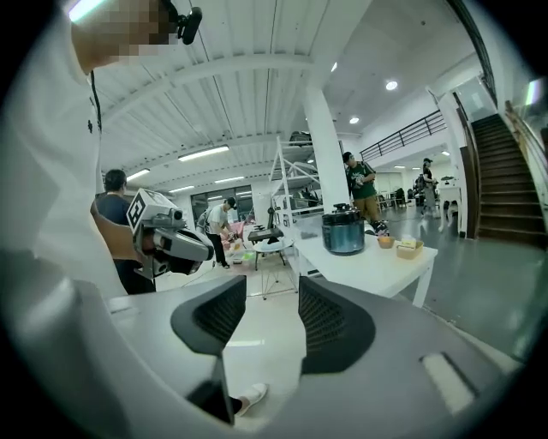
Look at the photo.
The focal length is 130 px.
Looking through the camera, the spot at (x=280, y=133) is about 2.92 metres away.
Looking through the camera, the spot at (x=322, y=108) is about 1.36 metres away.
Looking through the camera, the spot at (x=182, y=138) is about 2.30 metres away.
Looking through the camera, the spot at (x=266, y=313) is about 1.24 metres away.
